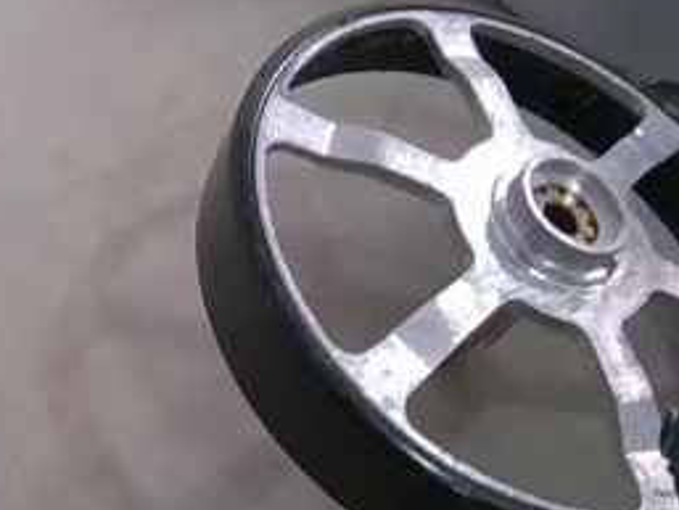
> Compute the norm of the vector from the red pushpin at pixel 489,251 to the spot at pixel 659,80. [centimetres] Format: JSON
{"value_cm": null}
